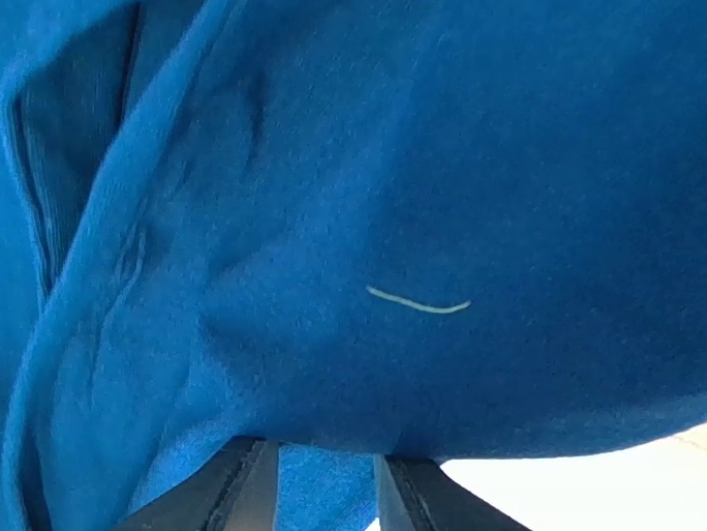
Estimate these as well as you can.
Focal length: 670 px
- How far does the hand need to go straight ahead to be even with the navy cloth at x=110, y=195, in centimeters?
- The navy cloth at x=110, y=195: 2 centimeters.
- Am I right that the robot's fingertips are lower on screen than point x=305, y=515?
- No.
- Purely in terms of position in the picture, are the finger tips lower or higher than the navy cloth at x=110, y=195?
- In the picture, the finger tips appear lower than the navy cloth at x=110, y=195.
